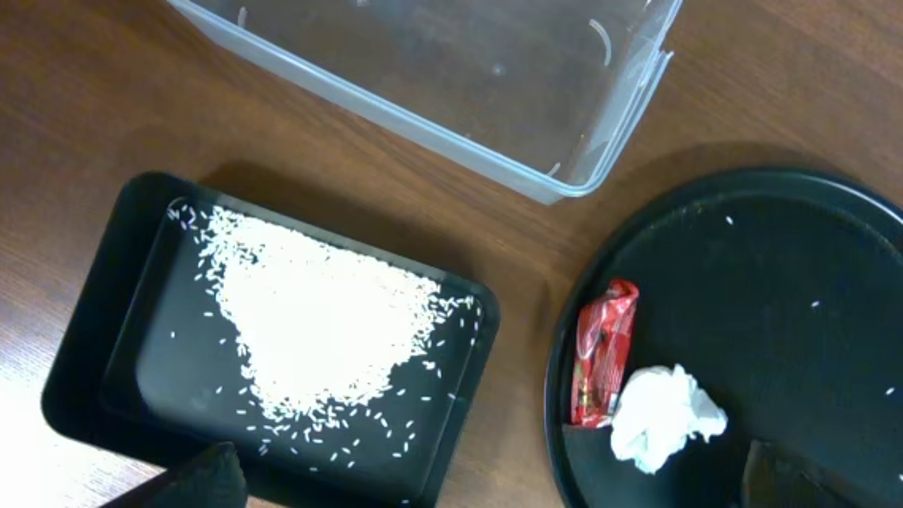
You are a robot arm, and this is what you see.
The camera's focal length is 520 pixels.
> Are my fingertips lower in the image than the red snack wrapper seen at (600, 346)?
yes
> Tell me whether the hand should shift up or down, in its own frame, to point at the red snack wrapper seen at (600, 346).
down
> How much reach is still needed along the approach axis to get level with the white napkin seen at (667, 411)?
about 22.4 centimeters
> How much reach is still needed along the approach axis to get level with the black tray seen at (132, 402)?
about 22.5 centimeters
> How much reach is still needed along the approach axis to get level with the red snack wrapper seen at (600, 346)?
about 25.4 centimeters
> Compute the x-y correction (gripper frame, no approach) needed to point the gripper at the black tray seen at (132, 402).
left: 26.6 centimeters, down: 16.7 centimeters
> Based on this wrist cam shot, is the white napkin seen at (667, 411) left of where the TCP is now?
no
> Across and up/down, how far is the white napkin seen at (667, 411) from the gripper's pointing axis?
right: 12.2 centimeters, down: 17.3 centimeters
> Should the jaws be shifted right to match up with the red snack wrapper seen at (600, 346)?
yes
